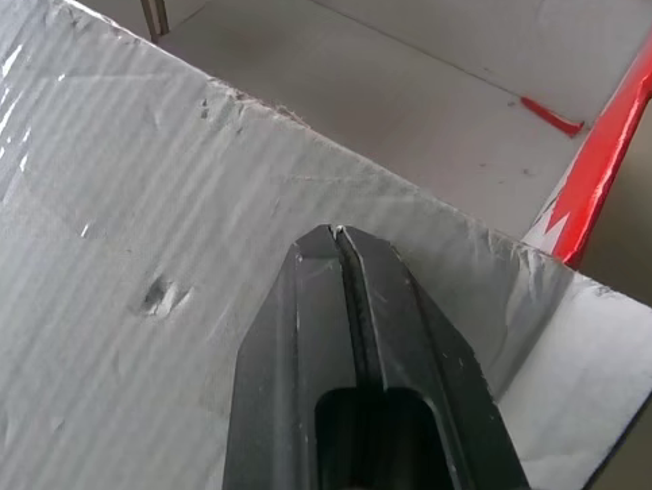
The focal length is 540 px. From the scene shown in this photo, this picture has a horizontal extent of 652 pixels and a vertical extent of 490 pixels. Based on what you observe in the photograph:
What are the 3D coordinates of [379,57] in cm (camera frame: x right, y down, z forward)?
(2.2, -7.8, 22.1)

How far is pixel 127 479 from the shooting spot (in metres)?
0.089

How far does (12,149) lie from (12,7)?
0.100 ft

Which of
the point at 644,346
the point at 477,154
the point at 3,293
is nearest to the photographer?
the point at 644,346

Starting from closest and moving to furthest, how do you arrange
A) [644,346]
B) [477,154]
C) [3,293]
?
[644,346]
[3,293]
[477,154]

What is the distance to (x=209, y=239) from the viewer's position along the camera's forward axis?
8.8 cm

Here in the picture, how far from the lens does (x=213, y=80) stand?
0.093 m

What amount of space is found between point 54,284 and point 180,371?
3.0 cm

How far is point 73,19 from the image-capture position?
99 mm

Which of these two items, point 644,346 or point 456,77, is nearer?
point 644,346

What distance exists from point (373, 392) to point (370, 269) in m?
0.020

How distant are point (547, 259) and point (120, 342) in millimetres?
70

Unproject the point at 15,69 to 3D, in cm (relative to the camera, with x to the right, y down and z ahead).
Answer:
(-6.2, -3.5, 10.1)

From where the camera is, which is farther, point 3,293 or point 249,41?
point 249,41

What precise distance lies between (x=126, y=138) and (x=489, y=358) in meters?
0.071

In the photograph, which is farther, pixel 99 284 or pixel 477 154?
pixel 477 154

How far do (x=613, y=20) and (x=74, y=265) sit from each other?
0.538ft

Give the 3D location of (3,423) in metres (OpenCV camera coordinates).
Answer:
(-0.059, 0.033, 0.094)

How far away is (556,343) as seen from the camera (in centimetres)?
7.6

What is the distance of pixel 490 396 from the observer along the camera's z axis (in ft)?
0.235

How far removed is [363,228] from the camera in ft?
0.263

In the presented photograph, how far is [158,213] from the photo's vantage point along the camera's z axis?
3.60 inches

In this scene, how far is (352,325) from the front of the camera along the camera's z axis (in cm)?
7.6
